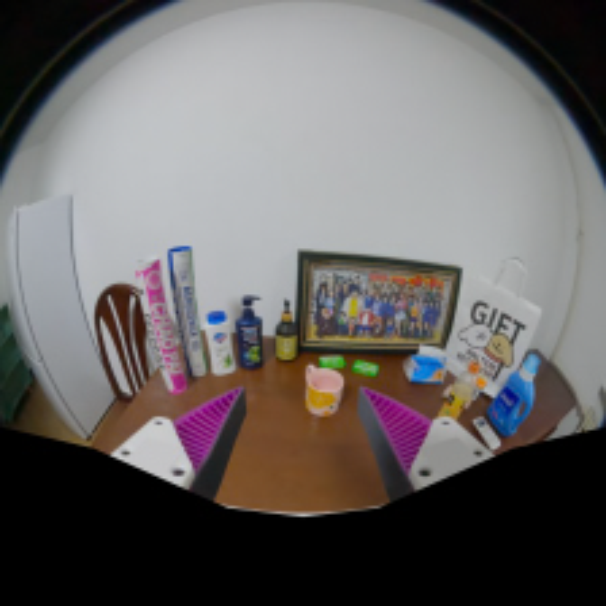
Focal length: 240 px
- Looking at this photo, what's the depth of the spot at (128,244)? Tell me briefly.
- Estimated at 0.805m.
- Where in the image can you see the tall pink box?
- (163,325)
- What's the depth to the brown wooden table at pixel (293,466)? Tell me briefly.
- Approximately 0.424m.
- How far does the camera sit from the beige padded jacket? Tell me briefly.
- This image doesn't seem to have a beige padded jacket in it.
